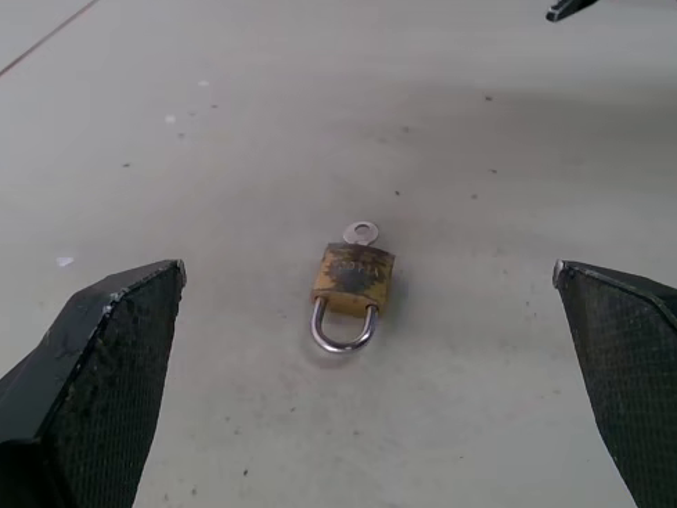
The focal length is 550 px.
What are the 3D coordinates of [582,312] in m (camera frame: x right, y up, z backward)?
(0.042, -0.010, -0.095)

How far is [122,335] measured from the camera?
0.07m

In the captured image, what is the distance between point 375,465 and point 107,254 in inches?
4.58

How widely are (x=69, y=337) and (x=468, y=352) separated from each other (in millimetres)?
130

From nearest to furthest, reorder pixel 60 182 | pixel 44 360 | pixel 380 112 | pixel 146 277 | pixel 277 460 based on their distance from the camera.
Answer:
pixel 44 360, pixel 146 277, pixel 277 460, pixel 60 182, pixel 380 112

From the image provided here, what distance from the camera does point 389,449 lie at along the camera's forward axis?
0.15 meters

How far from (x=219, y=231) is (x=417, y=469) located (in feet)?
0.35

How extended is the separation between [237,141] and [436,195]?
0.09 meters

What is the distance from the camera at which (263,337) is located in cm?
17.1

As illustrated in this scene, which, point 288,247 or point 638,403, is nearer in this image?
point 638,403

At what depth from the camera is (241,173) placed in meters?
0.23

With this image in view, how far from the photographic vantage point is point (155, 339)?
0.09 metres

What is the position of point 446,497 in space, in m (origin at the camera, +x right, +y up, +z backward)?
(0.027, -0.061, -0.140)

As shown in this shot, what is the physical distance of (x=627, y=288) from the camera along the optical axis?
83 mm

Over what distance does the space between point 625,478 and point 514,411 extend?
0.255 feet

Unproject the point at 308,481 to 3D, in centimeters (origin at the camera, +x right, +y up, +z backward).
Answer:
(-0.8, -5.8, -14.1)

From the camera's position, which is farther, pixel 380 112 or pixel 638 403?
pixel 380 112

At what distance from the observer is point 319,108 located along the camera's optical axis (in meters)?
0.27

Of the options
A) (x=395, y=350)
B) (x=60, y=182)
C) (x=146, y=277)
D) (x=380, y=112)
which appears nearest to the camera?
(x=146, y=277)

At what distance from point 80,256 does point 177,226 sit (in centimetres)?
3.5

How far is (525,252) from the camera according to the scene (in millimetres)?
205

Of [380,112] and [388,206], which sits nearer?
[388,206]

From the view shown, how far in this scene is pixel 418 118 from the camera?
0.873ft
